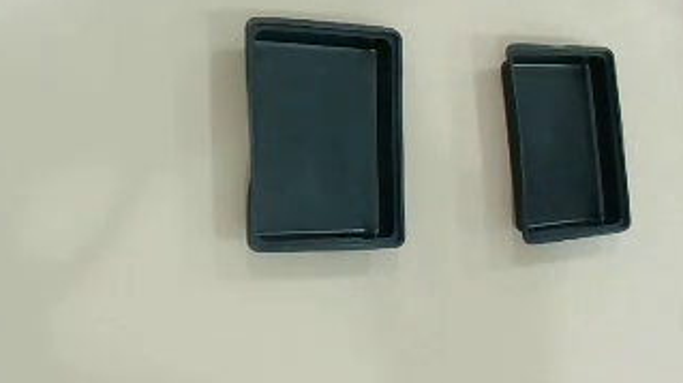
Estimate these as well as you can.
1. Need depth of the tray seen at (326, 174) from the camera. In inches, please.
26.0 in.
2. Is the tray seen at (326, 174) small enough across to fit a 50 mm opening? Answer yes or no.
No.
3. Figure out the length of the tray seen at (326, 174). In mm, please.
190 mm.
